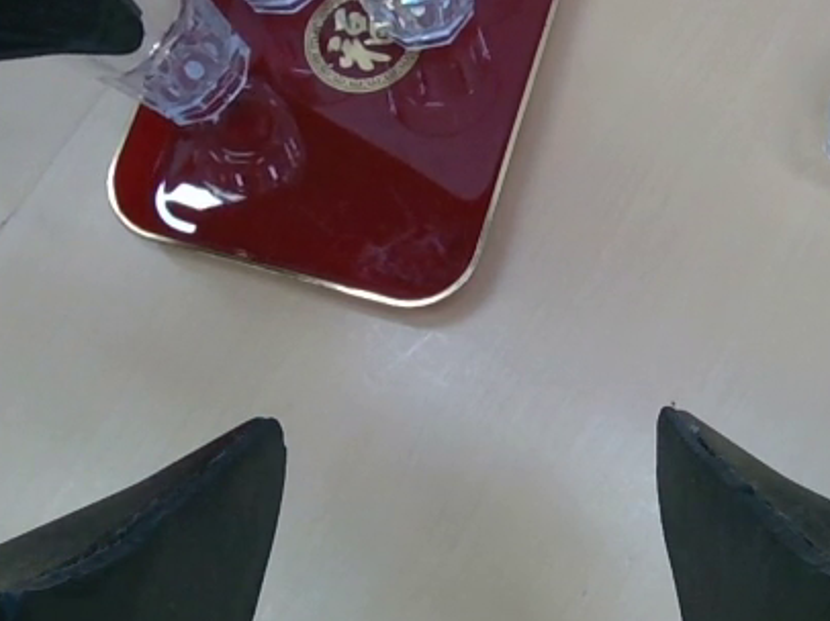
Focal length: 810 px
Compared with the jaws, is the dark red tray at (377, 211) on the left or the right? left
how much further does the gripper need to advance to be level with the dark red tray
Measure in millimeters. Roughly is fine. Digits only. 184
